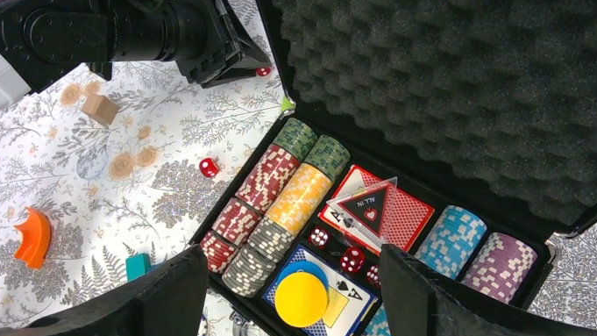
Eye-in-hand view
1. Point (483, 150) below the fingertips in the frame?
No.
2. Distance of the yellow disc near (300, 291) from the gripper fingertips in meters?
The straight-line distance between the gripper tips and the yellow disc near (300, 291) is 0.212 m.
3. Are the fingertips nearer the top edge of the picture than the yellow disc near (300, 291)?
Yes.
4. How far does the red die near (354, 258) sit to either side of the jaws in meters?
Taken left-right from the claw, the red die near (354, 258) is located 0.057 m right.
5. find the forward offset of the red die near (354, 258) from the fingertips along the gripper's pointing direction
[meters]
The forward offset of the red die near (354, 258) from the gripper's fingertips along the gripper's pointing direction is 0.111 m.
